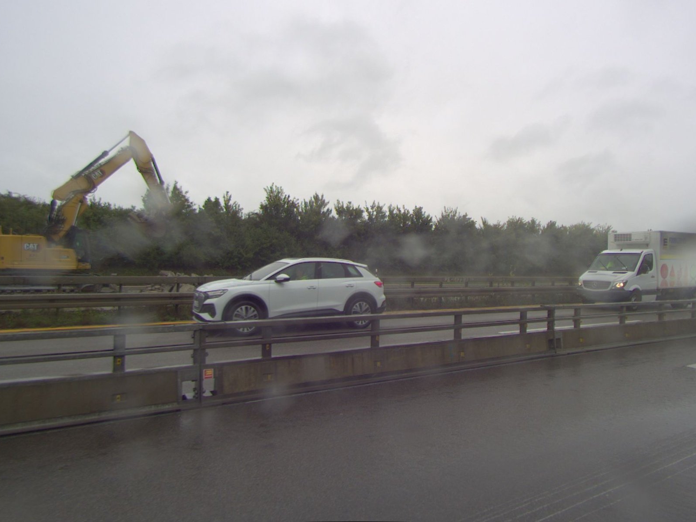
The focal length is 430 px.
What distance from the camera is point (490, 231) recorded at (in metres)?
53.8

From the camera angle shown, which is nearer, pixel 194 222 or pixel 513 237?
pixel 194 222

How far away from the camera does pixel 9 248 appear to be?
1978cm

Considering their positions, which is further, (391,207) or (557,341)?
(391,207)

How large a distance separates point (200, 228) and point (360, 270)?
3072cm

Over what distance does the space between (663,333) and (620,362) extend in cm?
169

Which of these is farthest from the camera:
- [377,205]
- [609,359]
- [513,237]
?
[513,237]

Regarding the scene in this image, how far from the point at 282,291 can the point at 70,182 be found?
60.0 ft

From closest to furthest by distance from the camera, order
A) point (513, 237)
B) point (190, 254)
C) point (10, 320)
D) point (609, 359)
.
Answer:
1. point (609, 359)
2. point (10, 320)
3. point (190, 254)
4. point (513, 237)

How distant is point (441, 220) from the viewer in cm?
4993

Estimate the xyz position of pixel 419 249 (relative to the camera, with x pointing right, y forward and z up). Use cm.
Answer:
(792, 4733, 127)

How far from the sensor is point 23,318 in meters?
10.00

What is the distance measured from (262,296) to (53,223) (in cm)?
1792

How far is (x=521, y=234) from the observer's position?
56027 millimetres

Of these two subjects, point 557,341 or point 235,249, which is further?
point 235,249

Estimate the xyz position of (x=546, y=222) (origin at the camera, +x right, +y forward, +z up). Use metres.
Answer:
(27.76, 59.18, 5.26)

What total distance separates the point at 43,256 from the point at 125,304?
12133mm

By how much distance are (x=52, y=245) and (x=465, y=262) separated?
41144mm

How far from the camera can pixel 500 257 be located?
5301 cm

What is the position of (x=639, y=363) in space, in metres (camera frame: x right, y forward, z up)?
(5.73, 8.28, -1.93)

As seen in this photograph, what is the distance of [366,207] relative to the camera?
154 ft

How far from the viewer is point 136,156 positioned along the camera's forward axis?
23.1 meters

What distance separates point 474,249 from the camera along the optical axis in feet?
170
